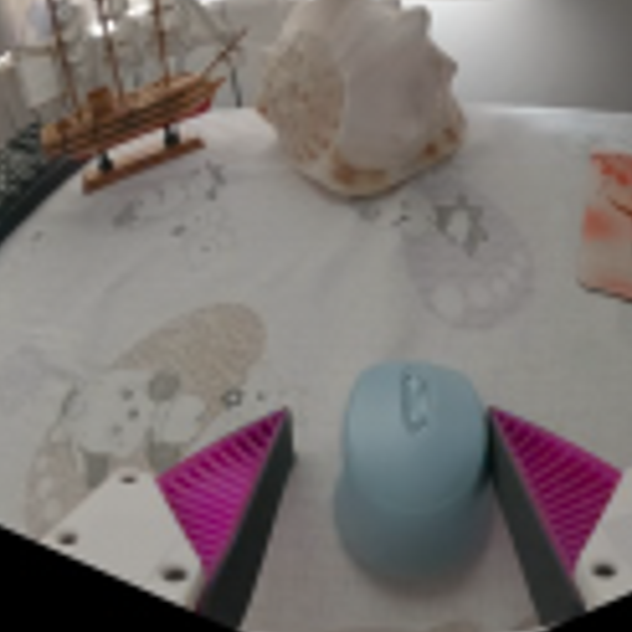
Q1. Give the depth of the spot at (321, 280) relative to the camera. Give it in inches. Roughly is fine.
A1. Its depth is about 11 inches.

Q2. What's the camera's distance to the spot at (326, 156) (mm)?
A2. About 328 millimetres.

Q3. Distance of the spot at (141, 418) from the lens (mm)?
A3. It's about 223 millimetres away.

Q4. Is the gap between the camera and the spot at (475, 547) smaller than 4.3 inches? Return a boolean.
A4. False

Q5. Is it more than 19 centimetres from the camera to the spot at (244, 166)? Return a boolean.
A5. True

